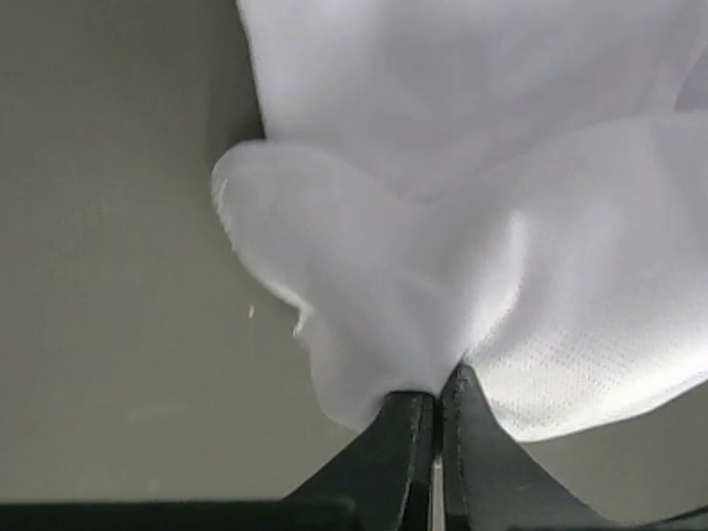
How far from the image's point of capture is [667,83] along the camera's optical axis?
10.84 inches

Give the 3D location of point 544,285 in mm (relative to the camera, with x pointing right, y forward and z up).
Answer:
(43, 152, -4)

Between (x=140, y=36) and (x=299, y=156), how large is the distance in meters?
0.058

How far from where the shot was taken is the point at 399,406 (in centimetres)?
11.5

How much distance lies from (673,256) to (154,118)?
0.163 m

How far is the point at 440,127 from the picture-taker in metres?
0.259

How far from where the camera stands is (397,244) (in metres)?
0.159

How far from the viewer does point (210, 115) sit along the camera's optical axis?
237 millimetres

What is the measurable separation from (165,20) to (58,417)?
0.155 m

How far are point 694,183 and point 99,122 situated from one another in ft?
0.580

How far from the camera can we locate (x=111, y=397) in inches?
11.06

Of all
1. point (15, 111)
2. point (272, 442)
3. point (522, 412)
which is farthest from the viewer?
point (272, 442)

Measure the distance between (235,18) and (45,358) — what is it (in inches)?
5.46

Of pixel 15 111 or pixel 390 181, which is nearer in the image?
pixel 15 111

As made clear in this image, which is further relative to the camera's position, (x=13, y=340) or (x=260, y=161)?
(x=13, y=340)

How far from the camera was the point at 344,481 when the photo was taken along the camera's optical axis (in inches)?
3.34

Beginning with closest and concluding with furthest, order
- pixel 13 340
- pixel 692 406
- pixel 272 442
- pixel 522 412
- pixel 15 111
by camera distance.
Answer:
pixel 522 412
pixel 15 111
pixel 13 340
pixel 272 442
pixel 692 406

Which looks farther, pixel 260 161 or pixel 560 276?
pixel 260 161

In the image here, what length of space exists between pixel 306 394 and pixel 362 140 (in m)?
0.119

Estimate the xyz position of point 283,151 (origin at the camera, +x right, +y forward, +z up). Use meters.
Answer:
(-0.023, 0.237, 0.038)

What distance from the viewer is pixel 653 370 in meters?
0.155

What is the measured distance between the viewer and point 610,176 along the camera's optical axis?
0.167 meters

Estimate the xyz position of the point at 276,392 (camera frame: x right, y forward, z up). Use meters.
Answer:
(-0.033, 0.304, -0.055)
